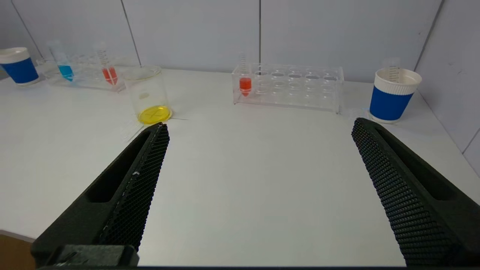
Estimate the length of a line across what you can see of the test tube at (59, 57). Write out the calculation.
Actual size ~ 11.6 cm
Opposite edges: (53, 41), (70, 81)
Apparent size = sqrt((70 - 53)**2 + (81 - 41)**2) = 43 px
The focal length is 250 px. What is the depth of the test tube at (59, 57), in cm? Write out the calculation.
Distance = focal length * actual size / apparent size = 250 * 11.6 / 43 = 67.4 cm
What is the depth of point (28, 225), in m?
0.333
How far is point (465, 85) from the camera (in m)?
0.424
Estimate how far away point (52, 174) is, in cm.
41.3
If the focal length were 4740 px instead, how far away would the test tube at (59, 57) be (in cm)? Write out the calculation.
Distance = focal length * actual size / apparent size = 4740 * 11.6 / 43 = 1278.7 cm
